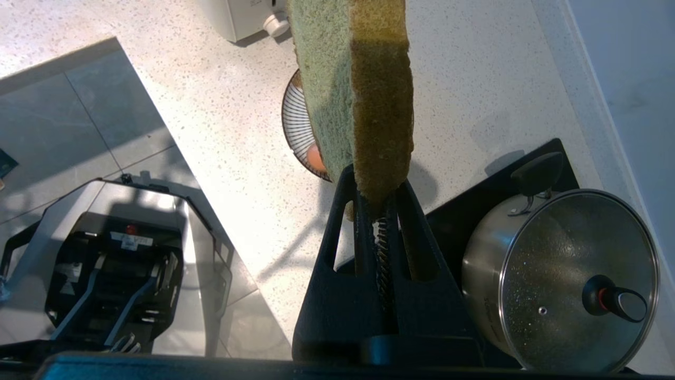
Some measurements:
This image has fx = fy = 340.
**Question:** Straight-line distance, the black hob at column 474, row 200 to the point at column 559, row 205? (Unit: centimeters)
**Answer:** About 11.4 centimeters.

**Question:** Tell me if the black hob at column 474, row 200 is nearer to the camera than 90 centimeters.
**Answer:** Yes.

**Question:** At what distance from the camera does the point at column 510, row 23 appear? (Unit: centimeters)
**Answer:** About 53.7 centimeters.

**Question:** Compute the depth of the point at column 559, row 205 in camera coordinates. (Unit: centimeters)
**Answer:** About 44.5 centimeters.

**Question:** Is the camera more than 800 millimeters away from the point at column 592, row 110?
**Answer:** No.

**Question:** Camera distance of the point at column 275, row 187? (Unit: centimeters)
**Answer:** About 45.1 centimeters.

